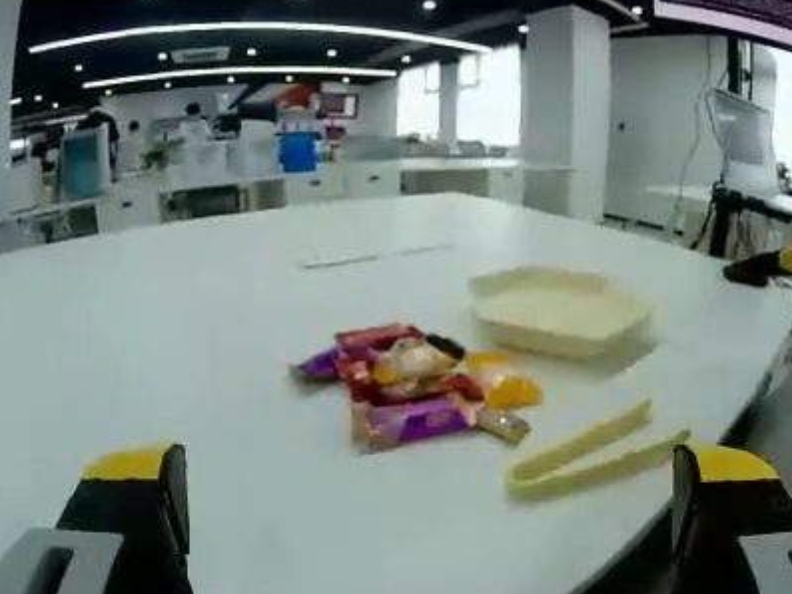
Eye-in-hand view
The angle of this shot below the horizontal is 22 deg.
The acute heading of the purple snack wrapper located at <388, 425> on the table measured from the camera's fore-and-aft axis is 80 deg.
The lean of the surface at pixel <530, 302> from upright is 86 deg.
